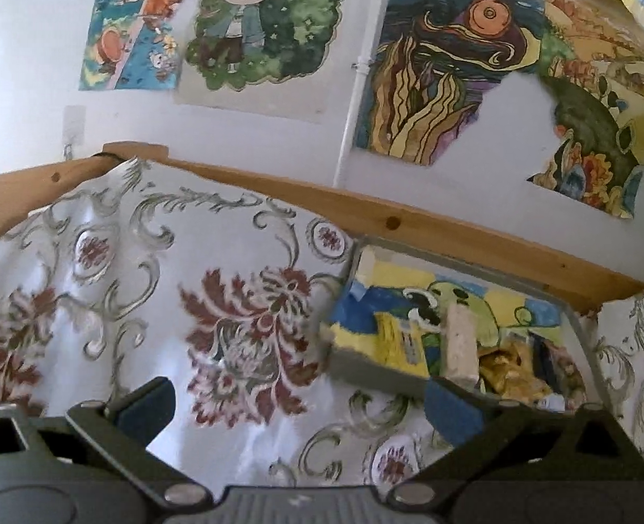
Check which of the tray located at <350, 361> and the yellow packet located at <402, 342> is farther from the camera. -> The yellow packet, I'd say.
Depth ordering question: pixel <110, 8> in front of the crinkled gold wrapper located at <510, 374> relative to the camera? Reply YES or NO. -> NO.
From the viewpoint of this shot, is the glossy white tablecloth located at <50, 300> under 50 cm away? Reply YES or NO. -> YES.
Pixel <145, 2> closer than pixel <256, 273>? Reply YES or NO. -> NO.
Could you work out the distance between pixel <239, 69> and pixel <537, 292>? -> roughly 59.5 cm
